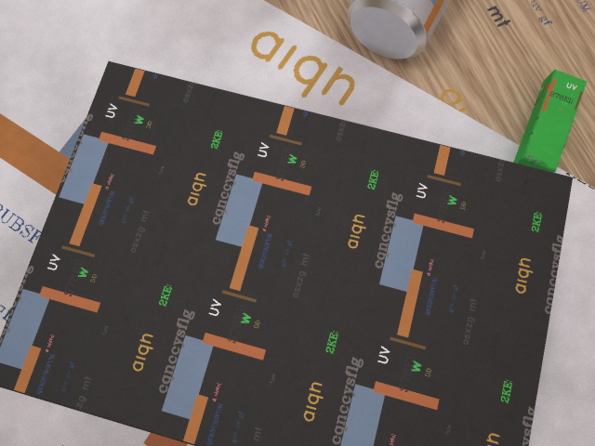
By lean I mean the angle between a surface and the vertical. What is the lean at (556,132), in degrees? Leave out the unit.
90
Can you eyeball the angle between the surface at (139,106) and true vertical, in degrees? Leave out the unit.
90
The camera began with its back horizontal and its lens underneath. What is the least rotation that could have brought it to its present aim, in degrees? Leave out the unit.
12
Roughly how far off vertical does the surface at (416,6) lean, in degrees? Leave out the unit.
62
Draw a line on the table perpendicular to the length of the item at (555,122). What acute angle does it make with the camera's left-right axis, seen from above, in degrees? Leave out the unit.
26
